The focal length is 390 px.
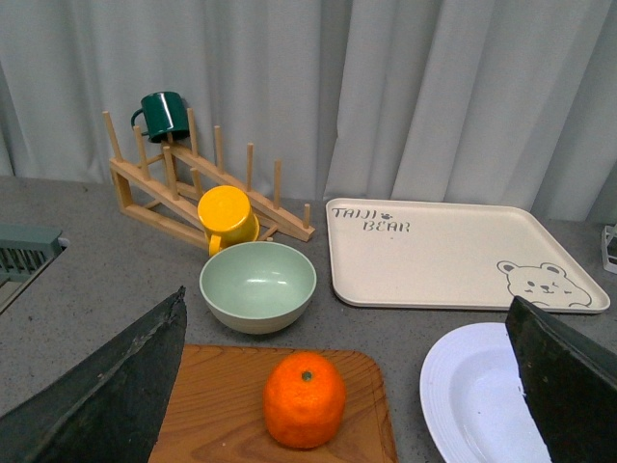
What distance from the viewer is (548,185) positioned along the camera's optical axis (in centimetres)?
73.2

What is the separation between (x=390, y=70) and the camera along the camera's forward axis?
24.35 inches

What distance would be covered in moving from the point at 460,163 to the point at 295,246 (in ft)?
1.130

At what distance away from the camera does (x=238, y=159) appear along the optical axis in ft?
2.356

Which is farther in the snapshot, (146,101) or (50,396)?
(146,101)

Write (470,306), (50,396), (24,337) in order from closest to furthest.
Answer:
(50,396), (24,337), (470,306)

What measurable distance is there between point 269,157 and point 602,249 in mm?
614

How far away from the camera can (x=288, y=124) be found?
2.182ft

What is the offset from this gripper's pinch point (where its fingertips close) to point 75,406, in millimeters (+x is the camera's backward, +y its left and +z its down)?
(40, 48, 9)

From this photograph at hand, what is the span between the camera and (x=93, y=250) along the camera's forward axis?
0.585m

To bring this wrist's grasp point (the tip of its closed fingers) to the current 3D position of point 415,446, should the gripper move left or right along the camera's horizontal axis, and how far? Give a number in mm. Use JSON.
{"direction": "right", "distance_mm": 91}

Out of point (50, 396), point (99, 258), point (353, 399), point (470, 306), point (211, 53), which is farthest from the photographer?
point (211, 53)

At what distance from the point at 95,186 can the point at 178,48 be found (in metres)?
0.321

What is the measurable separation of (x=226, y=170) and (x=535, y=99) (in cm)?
54.6

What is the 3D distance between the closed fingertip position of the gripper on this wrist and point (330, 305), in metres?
0.418

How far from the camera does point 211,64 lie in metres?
0.637

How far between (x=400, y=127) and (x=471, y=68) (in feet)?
0.468

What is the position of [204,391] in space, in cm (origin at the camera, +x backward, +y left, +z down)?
(-38.4, 10.4, 15.4)

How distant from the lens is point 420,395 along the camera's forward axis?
37.2 centimetres

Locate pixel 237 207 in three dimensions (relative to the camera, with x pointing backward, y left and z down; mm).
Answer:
(-501, 92, -38)

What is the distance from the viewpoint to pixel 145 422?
8.0cm

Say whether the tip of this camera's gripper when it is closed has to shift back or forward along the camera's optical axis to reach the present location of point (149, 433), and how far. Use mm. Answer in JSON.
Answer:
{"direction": "back", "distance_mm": 19}

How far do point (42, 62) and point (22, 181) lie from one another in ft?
0.824

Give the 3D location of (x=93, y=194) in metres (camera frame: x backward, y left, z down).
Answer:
(-0.729, 0.409, -0.082)

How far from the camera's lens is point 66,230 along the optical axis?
0.626 metres

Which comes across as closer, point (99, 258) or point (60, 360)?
point (60, 360)

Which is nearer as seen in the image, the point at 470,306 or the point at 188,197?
the point at 470,306
